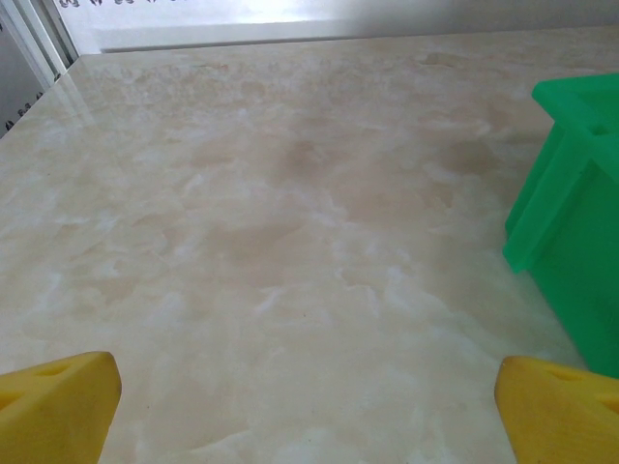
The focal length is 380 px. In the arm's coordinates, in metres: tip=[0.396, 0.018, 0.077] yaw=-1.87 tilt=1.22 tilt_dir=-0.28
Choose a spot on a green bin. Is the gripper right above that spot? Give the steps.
Green bin: pixel (562, 226)
Going straight down, the gripper lands at: (311, 448)
Gap right in the image ≈ 0.103 m
Gap up in the image ≈ 0.069 m
Image right, in the arm's axes = (cos(yaw), sin(yaw)) = (cos(-1.87), sin(-1.87)) = (-0.295, -0.956)
Image up, in the arm's axes = (-sin(yaw), cos(yaw)) = (0.956, -0.295)
Move = gap right × image right + gap up × image up = 0.103 × (-0.295, -0.956) + 0.069 × (0.956, -0.295) = (0.036, -0.119) m
Goal = tip + move = (0.396, 0.018) + (0.036, -0.119) = (0.432, -0.101) m
Length of the move = √(0.036² + (-0.119)²) = 0.124 m
Lined up (within 0.02 m)? 0.124 ≥ 0.02, so no
